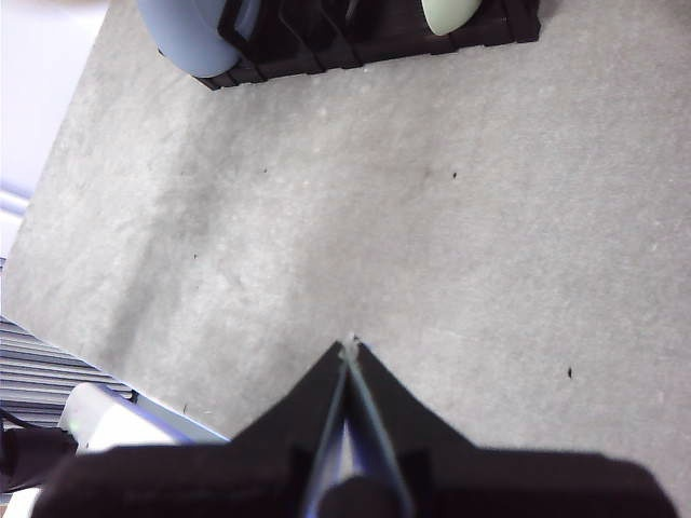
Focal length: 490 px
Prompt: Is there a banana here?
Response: No, there is no banana in view.

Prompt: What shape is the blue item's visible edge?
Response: Rounded

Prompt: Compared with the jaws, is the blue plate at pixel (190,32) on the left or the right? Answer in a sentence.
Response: I'd say left.

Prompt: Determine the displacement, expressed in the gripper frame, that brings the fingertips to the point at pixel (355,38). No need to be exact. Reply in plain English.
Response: 0 cm to the right, 10 cm up and 39 cm forward in the hand's frame.

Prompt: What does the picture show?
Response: A gripper hangs over a mostly bare grey surface, with a dark rack holding a blue item and a pale green item at the top.

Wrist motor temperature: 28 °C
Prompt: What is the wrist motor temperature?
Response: The wrist motor temperature is 28 °C.

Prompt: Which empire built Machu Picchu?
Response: The Inca Empire

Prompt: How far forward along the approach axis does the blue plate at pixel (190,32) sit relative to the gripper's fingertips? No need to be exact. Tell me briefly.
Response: The blue plate at pixel (190,32): 40 cm.

